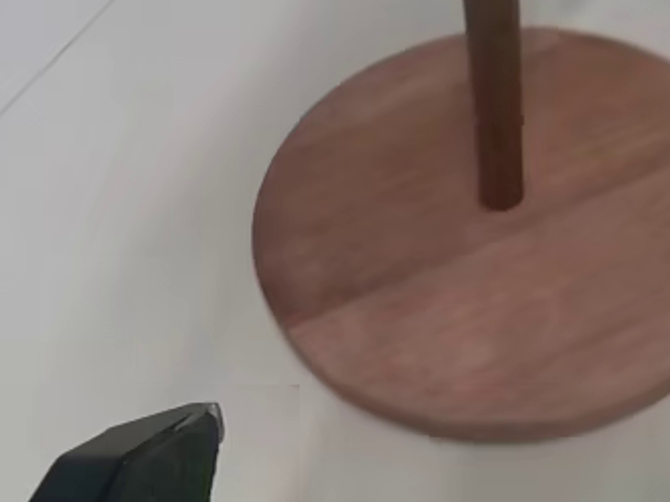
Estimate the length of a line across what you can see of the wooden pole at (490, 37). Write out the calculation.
True span ≈ 1.1 cm
Endpoints: (468, 38), (519, 37)
Span in the image = sqrt((519 - 468)^2 + (38 - 37)^2) = 51 px
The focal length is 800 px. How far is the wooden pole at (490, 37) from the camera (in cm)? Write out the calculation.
Distance = focal length * true span / span in the image = 800 * 1.1 / 51 = 17.3 cm
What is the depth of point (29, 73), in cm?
30.9
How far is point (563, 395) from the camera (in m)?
0.188
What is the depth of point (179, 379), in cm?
21.8
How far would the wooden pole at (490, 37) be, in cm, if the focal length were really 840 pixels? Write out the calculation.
Distance = focal length * true span / span in the image = 840 * 1.1 / 51 = 18.1 cm
